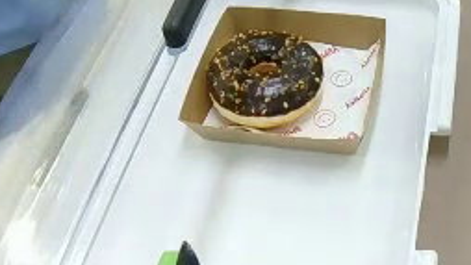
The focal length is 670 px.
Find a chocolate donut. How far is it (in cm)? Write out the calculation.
Location: (266, 71)
Edges: (208, 78), (321, 78)
Size in the image = 321 - 208 = 113 px
Actual size: about 9.3 cm
Depth = focal length * actual size / size in the image = 670 * 9.3 / 113 = 55.1 cm
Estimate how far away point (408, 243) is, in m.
0.449
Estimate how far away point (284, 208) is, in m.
0.471
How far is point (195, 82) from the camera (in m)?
0.540
